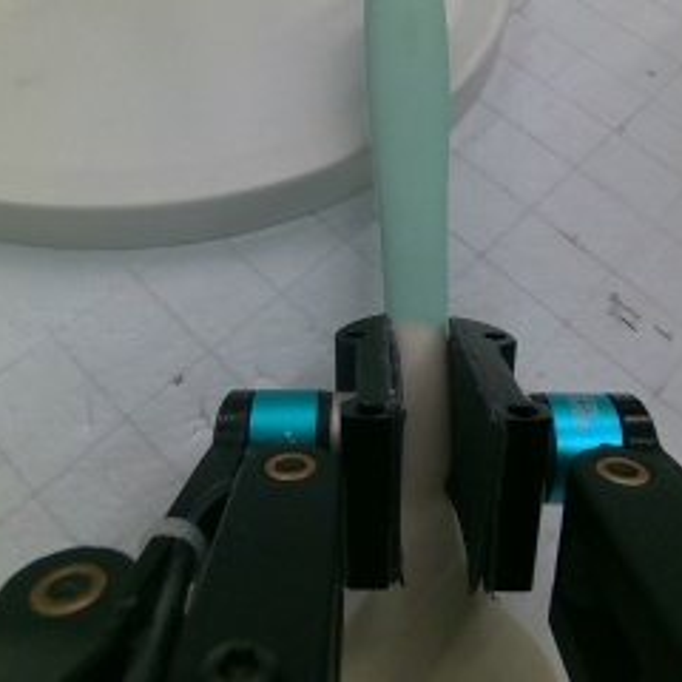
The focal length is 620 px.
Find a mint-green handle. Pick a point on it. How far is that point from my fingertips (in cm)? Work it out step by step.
Where the fingertips would meet: pixel (417, 374), depth ≈ 11.2 cm
Mint-green handle: pixel (413, 66), depth ≈ 10.7 cm
Ahead = object depth − fingertip depth = 10.7 − 11.2 = -0.5 cm
Right of the fingertips ≈ -0.1 cm
Down from the fingertips ≈ -5.4 cm
Total distance = √(ahead² + right² + down²) = √((-0.5)² + (-0.1)² + (-5.4)²) = 5.4 cm
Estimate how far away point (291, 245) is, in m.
0.135
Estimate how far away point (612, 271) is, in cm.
14.0
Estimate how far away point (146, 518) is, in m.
0.106
